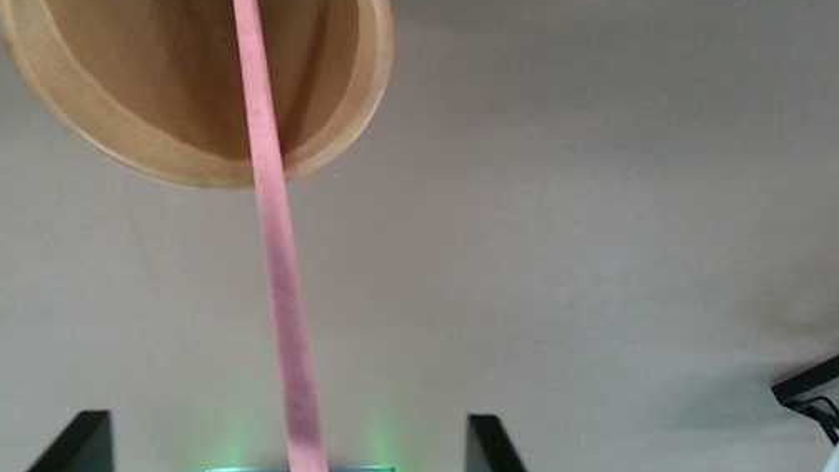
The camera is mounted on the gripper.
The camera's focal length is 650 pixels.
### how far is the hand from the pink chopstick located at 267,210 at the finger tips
0.061 m

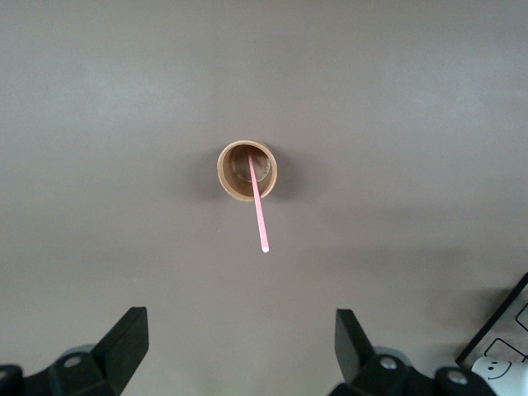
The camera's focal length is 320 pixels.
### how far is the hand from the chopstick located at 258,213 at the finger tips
0.244 m

